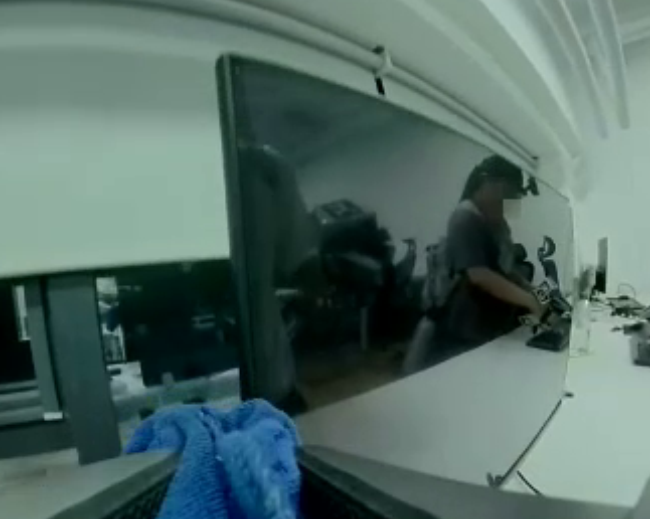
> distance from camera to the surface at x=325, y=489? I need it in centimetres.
It's 8.1 centimetres away.
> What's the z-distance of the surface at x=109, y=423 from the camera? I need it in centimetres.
About 38.5 centimetres.
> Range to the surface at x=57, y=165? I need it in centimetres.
Approximately 36.2 centimetres.
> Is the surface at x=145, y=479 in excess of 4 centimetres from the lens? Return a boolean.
true
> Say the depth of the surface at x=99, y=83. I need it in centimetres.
It's roughly 41.7 centimetres from the lens.
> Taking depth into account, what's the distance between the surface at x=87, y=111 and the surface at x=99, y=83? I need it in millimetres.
Somewhere around 66 millimetres.
